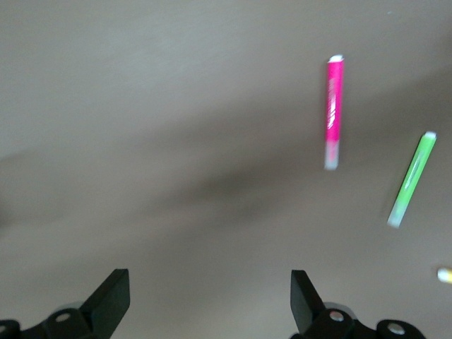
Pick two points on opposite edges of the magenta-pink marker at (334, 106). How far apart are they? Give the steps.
Physical span ≈ 13.6 cm
Edge pixels: (332, 170), (336, 55)
Span in the image = √((336 - 332)² + (170 - 55)²) = 115 px
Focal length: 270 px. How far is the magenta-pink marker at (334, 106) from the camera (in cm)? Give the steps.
Distance from the camera = focal length × physical span / span in the image = 270 × 13.6 / 115 = 31.9 cm
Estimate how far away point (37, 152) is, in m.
0.31
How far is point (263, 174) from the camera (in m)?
0.34
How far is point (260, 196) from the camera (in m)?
0.35
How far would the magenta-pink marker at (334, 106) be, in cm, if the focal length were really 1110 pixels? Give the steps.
Distance from the camera = focal length × physical span / span in the image = 1110 × 13.6 / 115 = 131.3 cm
